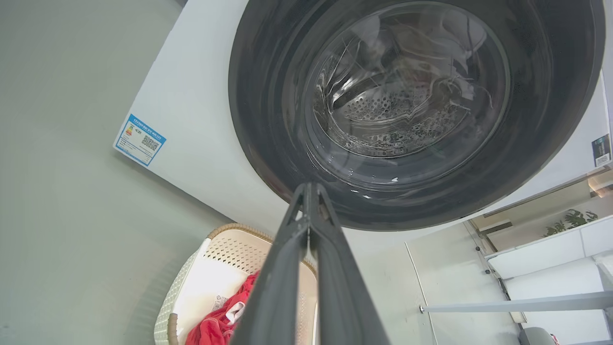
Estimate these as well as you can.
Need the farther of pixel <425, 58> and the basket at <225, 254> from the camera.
The basket at <225, 254>
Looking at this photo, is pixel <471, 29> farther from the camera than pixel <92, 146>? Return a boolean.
False
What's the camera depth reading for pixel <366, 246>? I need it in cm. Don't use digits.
Fifty-eight centimetres
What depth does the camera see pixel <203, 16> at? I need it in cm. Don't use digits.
Thirty-one centimetres
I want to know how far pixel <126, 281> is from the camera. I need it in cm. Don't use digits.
Thirty-nine centimetres
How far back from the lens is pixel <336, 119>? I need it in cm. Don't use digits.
Forty-two centimetres
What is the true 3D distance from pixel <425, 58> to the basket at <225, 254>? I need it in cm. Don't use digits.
Fifty-three centimetres
